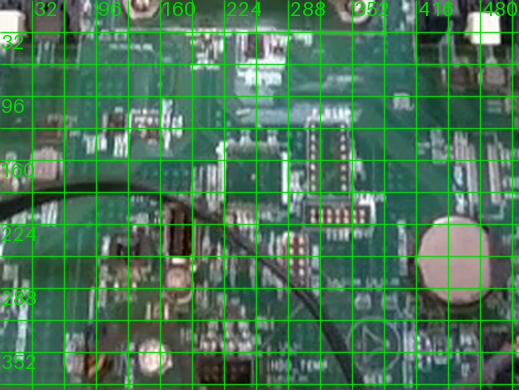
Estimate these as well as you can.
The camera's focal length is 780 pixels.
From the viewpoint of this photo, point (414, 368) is 18.7 centimetres away.
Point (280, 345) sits 18.8 centimetres from the camera.
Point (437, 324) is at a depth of 18.9 centimetres.
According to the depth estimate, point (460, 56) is 20.2 centimetres from the camera.
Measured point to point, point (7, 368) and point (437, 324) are 10.1 centimetres apart.
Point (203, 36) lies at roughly 20.2 centimetres from the camera.
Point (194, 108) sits 19.9 centimetres from the camera.
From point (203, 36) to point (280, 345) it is 8.0 centimetres.
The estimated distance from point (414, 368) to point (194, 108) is 8.3 centimetres.
